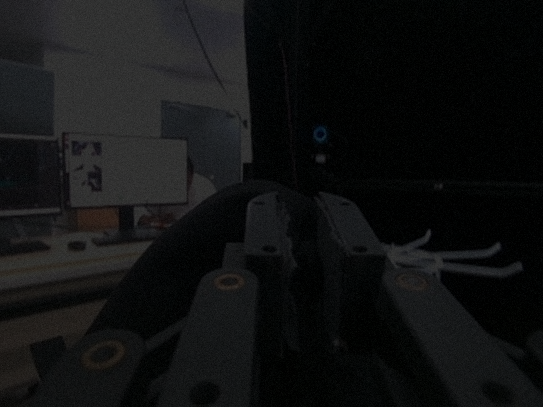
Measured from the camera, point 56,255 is 4.6 feet away.
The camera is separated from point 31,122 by 5.9 feet.
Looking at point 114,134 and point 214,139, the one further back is point 214,139.
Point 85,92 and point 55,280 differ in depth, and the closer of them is point 55,280.
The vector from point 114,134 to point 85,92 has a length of 9.0 feet.
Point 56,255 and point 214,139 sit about 13.1 feet from each other.
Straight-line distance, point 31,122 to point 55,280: 3.4 feet.
